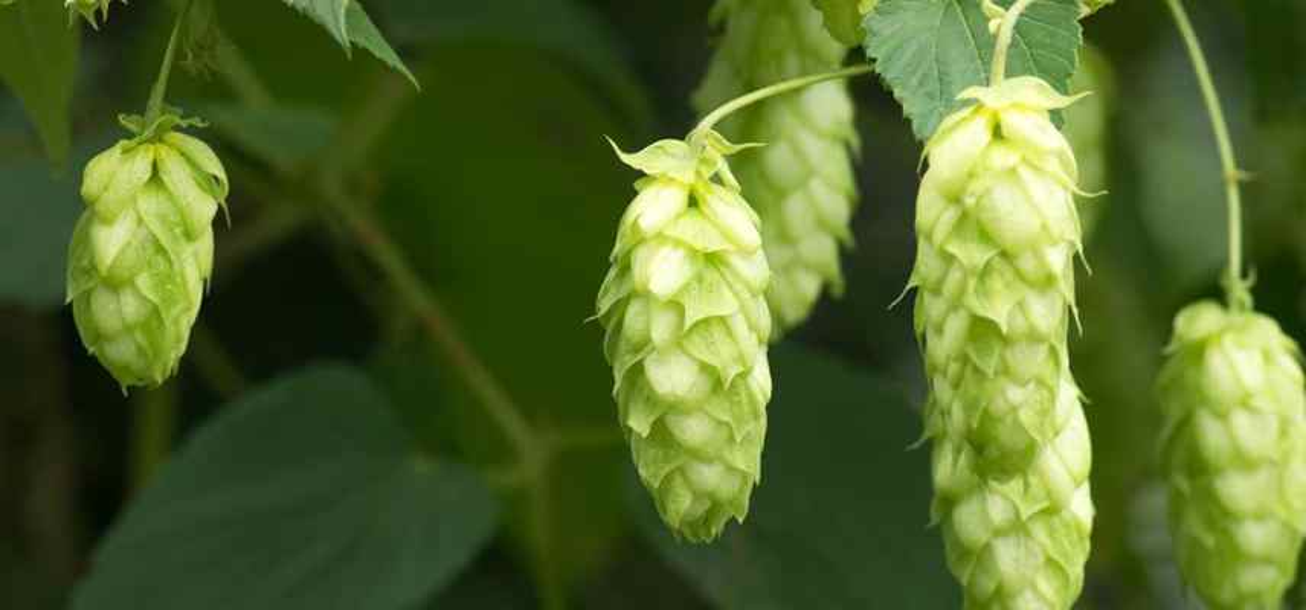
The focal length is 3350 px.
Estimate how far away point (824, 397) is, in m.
0.582
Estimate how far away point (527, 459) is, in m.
0.598
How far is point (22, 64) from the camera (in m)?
0.444
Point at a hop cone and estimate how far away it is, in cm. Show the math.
Pixel: (690, 334)
Edges: (681, 142), (699, 539)
Apparent span = sqrt((699 - 681)^2 + (539 - 142)^2) = 397 px
Actual span ≈ 4.9 cm
Depth = focal length * actual span / apparent span = 3350 * 4.9 / 397 = 41.3 cm
